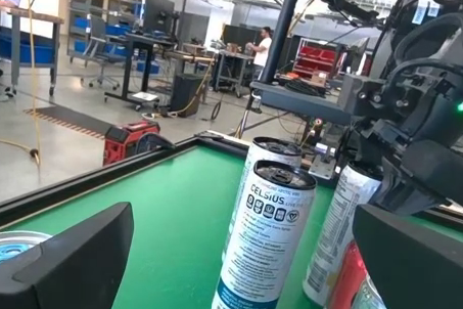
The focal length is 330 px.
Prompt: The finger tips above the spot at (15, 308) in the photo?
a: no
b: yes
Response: b

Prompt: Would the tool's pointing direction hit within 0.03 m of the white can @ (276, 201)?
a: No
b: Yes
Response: a

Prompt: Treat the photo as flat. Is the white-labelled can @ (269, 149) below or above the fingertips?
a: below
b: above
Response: b

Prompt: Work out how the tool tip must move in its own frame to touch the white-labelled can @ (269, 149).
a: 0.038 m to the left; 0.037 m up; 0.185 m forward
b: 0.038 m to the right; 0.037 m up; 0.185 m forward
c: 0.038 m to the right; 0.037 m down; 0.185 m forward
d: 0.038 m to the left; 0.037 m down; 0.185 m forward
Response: c

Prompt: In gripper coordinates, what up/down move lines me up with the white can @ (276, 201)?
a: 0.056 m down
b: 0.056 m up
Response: a

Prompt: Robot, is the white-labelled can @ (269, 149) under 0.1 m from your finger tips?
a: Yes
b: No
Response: b

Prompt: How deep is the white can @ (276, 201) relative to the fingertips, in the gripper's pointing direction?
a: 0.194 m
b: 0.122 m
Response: b

